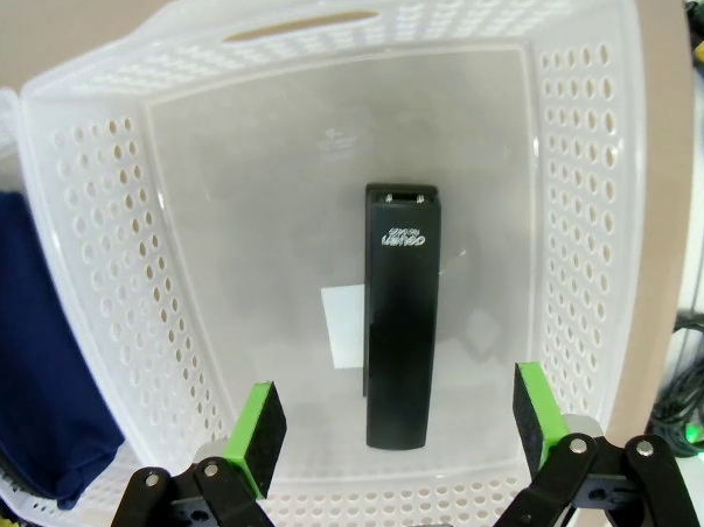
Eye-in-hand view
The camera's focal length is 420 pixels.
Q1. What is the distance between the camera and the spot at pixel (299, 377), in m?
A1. 0.236 meters

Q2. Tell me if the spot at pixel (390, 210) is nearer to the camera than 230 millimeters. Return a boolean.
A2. true

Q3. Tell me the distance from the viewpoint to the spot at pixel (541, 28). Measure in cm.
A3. 13.9 centimeters

